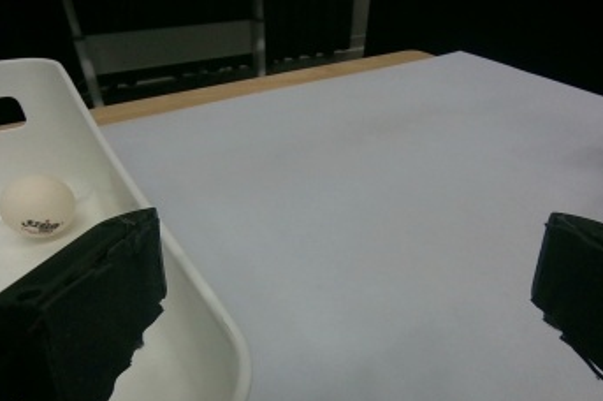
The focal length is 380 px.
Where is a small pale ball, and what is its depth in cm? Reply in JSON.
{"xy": [37, 197], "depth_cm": 23.3}
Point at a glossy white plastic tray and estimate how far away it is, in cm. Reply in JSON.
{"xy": [185, 382], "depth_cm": 17.7}
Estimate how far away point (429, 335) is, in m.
0.208
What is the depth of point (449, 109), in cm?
46.0
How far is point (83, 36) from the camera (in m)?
1.392
